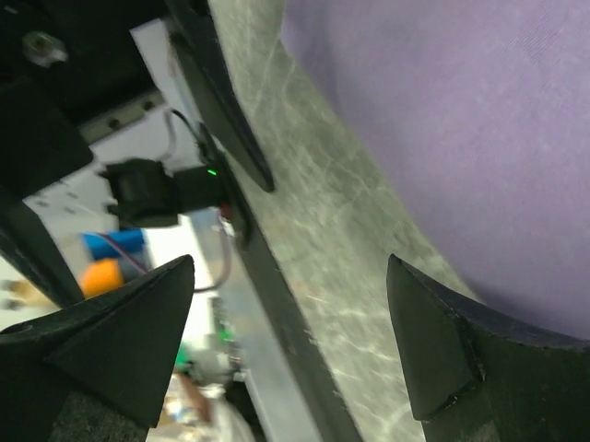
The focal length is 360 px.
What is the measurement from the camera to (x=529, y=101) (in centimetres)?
11.4

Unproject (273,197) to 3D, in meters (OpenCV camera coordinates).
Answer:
(-0.029, -0.021, 0.357)

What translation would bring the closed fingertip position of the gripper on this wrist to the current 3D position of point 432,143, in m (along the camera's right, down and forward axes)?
(0.061, -0.051, 0.005)

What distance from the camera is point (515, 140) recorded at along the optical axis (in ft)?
0.397

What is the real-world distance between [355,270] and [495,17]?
166mm

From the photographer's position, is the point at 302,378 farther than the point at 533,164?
Yes

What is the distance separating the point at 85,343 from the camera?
0.075m

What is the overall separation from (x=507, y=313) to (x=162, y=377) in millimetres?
130

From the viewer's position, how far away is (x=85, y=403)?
0.247 ft

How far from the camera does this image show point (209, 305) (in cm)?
102.1

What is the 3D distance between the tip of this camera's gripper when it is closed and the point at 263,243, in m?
0.282

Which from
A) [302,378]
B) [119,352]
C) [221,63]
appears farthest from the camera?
[302,378]

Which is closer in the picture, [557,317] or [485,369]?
[485,369]

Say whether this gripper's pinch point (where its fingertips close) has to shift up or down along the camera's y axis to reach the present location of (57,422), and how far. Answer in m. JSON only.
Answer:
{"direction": "down", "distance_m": 0.021}

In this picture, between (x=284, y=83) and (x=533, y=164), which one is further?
(x=284, y=83)

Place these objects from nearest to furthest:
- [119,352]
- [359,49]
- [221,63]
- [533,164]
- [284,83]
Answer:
[119,352] < [533,164] < [221,63] < [359,49] < [284,83]

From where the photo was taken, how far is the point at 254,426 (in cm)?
98.3

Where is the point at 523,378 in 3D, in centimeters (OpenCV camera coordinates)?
(3.5, 2.5, 5.6)

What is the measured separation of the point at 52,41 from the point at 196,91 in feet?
0.203

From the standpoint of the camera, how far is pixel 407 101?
16.1 centimetres

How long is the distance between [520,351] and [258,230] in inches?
15.28

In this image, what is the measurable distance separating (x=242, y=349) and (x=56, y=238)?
18.52 inches

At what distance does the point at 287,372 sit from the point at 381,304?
0.294 meters

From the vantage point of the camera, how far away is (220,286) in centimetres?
80.3

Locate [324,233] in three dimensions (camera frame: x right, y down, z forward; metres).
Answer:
(0.016, 0.011, 0.275)

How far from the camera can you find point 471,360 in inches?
2.90

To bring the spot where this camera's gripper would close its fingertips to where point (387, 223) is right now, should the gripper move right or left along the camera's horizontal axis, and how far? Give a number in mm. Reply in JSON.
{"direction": "right", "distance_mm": 52}
